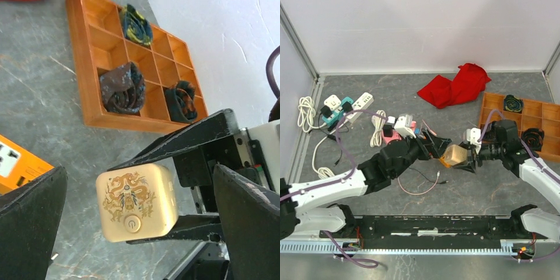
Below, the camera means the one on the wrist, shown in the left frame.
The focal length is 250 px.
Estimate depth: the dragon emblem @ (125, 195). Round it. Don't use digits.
twenty centimetres
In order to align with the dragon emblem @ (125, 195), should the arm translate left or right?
left
